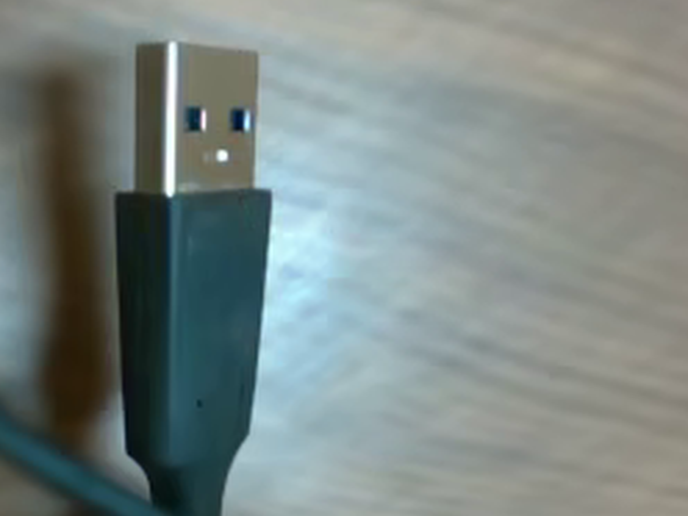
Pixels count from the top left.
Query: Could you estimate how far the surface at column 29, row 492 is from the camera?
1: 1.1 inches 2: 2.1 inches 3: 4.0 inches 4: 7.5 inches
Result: 3
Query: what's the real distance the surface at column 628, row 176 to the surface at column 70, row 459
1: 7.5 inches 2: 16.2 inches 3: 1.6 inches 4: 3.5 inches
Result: 4
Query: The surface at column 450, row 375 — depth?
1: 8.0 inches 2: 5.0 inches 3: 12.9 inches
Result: 2
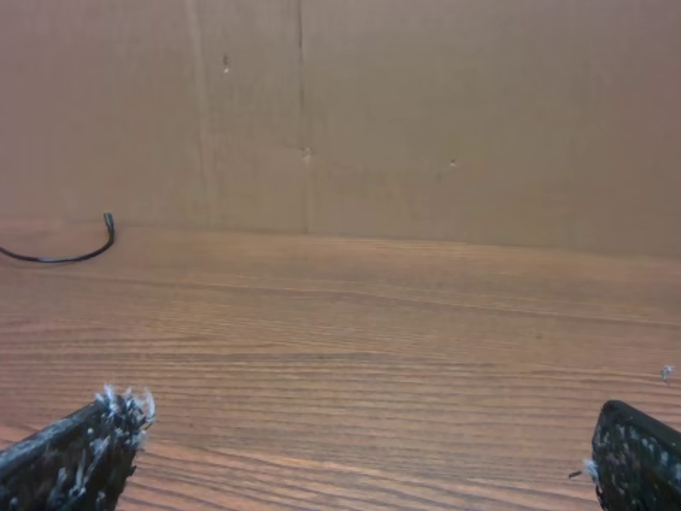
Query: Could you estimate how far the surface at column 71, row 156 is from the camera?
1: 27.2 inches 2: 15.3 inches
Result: 1
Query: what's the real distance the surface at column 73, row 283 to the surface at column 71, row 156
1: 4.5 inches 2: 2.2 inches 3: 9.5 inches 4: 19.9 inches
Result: 3
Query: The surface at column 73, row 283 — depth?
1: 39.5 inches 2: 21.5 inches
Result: 2
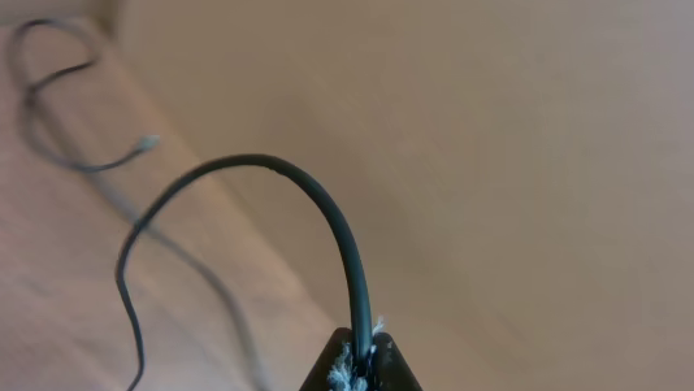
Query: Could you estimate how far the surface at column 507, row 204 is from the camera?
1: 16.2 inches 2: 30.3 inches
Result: 1
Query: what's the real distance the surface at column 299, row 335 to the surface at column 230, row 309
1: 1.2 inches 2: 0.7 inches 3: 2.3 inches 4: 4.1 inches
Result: 4
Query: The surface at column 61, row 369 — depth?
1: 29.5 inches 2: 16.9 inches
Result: 2
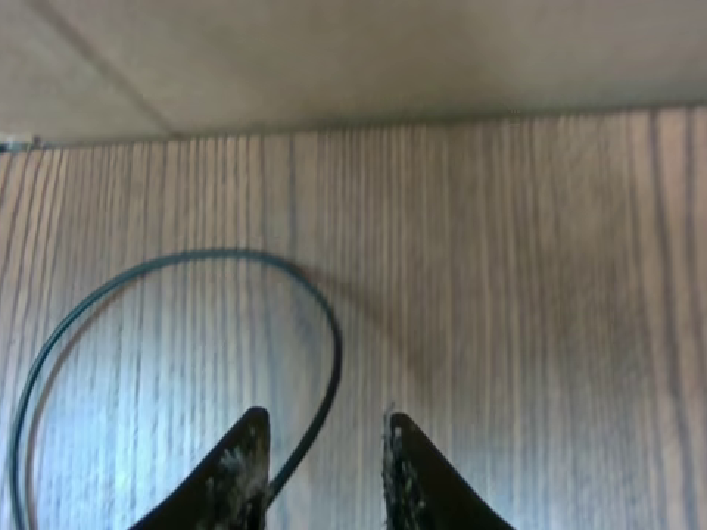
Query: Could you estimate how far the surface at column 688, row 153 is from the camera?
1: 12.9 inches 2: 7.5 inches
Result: 2
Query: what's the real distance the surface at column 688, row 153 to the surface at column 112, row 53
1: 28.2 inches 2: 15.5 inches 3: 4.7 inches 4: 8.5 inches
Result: 4
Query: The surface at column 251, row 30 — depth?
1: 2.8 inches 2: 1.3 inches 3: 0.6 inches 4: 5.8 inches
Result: 4
